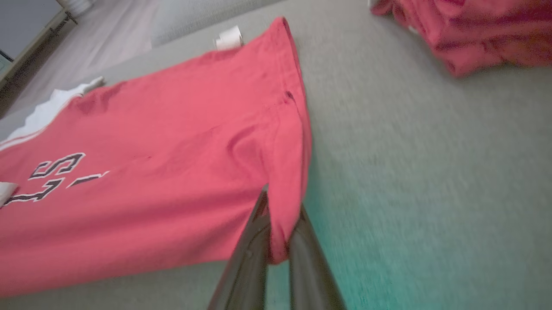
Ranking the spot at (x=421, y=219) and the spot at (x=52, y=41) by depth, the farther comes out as the spot at (x=52, y=41).
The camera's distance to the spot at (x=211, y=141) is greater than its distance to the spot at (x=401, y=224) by 4.6cm.
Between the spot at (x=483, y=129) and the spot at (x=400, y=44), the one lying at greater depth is the spot at (x=400, y=44).
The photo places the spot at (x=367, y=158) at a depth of 13.7cm.
